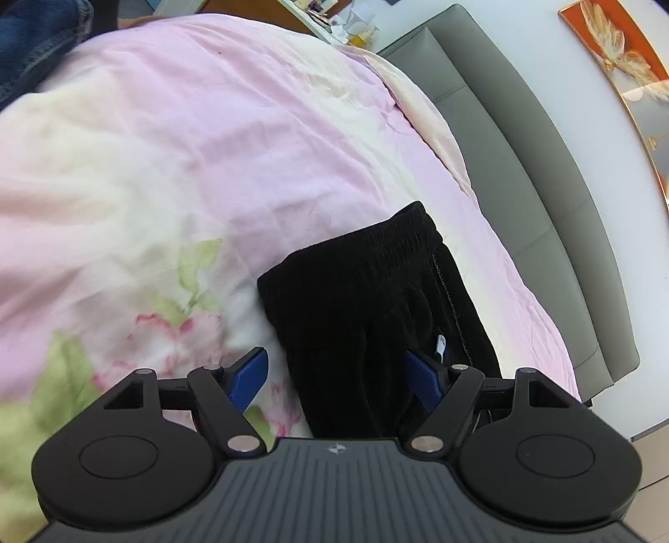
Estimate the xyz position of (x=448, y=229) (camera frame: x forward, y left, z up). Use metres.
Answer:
(0.546, -0.205, 0.083)

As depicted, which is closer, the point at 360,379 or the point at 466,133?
the point at 360,379

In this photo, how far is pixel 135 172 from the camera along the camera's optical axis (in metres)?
0.142

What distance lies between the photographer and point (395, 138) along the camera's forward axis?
610mm

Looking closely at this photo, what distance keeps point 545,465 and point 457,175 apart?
2.861ft

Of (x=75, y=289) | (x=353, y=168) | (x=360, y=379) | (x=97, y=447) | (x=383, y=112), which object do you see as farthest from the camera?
(x=383, y=112)

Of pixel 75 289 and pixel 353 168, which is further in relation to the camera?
pixel 353 168

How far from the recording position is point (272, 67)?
12.22 inches

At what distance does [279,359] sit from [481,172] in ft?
3.583

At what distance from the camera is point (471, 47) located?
0.909 meters

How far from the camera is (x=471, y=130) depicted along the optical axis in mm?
987

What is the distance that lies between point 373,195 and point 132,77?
0.971 ft

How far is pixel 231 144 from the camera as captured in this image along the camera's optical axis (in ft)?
0.718

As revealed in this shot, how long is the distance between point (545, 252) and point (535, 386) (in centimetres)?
121.7

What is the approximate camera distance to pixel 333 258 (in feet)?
0.535

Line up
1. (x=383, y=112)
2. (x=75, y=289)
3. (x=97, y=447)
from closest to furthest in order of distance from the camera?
(x=97, y=447) < (x=75, y=289) < (x=383, y=112)

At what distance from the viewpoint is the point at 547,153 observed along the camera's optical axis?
37.12 inches

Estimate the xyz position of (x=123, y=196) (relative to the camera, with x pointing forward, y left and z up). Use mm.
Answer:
(132, 112, 41)

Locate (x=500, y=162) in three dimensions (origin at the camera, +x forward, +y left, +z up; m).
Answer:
(0.990, -0.610, 0.415)

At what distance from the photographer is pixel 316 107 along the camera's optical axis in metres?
0.359

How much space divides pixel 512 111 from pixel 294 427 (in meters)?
1.268

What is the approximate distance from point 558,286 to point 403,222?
1175 millimetres

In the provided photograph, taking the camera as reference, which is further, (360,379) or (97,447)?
(360,379)
